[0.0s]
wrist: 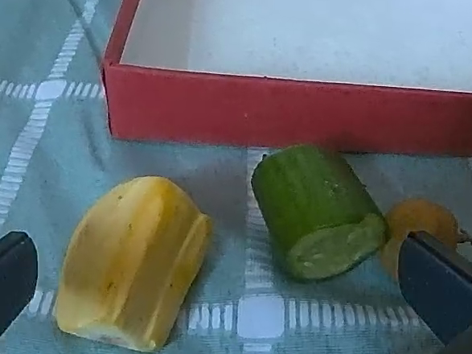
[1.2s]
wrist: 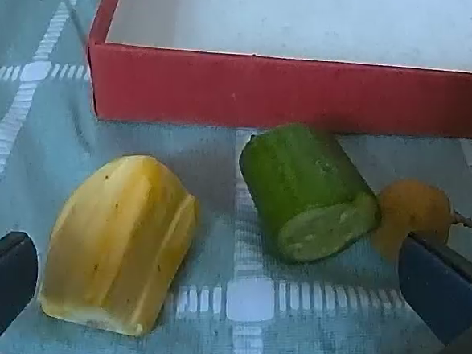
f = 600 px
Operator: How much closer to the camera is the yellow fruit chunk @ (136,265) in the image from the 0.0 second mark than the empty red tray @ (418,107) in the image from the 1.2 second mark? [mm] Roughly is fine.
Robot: 60 millimetres.
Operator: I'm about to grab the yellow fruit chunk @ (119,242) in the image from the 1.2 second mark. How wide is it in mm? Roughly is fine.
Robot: Approx. 36 millimetres.
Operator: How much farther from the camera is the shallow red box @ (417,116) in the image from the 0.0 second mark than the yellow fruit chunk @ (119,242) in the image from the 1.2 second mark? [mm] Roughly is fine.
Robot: 62 millimetres.
